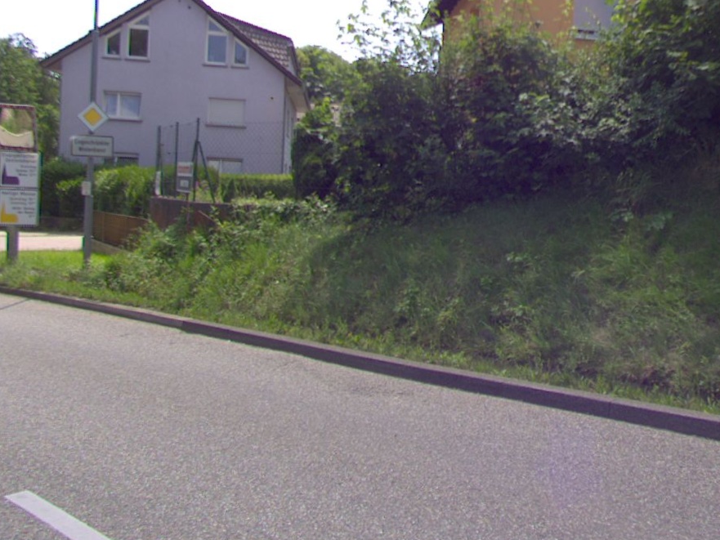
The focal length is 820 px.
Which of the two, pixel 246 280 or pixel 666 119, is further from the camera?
pixel 246 280

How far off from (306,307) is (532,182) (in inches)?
124

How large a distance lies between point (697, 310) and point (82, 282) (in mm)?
9525

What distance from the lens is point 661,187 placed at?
8214mm

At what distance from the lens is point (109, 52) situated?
4240cm

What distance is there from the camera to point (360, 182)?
12.2 metres

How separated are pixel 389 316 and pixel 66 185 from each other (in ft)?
95.1

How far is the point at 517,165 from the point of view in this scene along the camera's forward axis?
9.81m

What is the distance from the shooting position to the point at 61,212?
35.4 metres

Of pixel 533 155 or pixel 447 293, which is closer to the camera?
pixel 447 293

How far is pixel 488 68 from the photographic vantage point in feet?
32.2

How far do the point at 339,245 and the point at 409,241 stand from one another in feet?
3.71

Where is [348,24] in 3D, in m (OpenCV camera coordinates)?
(-0.16, -3.34, 11.31)

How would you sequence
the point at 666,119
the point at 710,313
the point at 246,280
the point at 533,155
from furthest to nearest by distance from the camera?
the point at 246,280, the point at 533,155, the point at 666,119, the point at 710,313

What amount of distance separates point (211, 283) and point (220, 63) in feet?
98.1

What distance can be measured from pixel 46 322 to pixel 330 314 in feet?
11.4

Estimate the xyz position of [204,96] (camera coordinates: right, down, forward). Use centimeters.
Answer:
(-728, -807, 3967)

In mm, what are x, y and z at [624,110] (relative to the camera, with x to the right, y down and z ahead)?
(3296, -1919, 9711)

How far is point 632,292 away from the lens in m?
7.33

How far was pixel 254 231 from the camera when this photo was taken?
1235cm

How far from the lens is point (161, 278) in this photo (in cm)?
1112

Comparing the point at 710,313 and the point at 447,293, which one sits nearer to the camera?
the point at 710,313

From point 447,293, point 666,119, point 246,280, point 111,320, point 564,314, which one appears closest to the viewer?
point 564,314
